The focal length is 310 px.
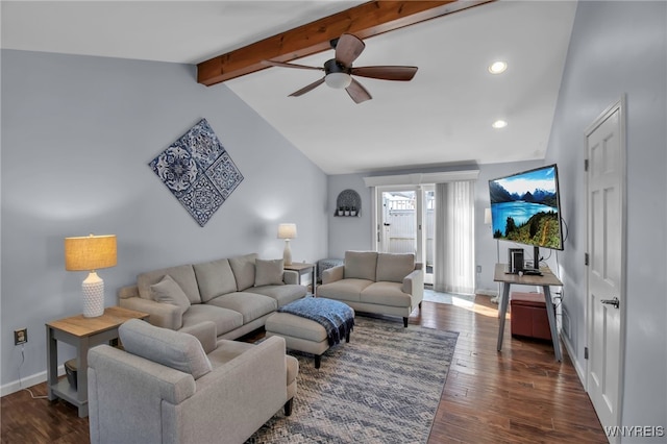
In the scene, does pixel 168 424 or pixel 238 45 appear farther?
pixel 238 45

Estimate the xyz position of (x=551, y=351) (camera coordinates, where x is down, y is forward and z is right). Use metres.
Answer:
(1.36, 3.25, 2.29)

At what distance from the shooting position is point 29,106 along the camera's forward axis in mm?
2621

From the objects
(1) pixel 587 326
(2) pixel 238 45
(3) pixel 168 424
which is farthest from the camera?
(2) pixel 238 45

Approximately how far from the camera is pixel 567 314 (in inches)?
131

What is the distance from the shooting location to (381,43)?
3148 millimetres

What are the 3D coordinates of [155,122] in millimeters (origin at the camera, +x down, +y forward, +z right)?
(-1139, 3543, -2033)

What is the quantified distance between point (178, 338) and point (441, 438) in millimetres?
1768

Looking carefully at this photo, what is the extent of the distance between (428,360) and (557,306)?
201cm

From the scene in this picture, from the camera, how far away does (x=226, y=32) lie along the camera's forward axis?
3039mm

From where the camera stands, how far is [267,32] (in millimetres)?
3146

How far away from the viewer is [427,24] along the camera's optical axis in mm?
2861

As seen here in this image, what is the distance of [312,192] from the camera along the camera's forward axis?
645cm

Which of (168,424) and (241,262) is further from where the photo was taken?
(241,262)

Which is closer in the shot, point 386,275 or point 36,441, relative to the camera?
point 36,441

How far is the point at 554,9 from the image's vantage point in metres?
2.62

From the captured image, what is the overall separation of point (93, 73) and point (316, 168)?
412 cm

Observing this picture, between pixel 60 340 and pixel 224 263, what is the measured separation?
1873 millimetres

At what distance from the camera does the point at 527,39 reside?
290cm

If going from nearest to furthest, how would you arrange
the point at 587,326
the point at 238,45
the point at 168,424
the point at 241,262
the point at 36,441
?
the point at 168,424 → the point at 36,441 → the point at 587,326 → the point at 238,45 → the point at 241,262

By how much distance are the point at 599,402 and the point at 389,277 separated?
2674 mm

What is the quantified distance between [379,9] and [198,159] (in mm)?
2749

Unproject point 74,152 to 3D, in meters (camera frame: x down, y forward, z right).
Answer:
(-0.64, 2.88, -2.41)
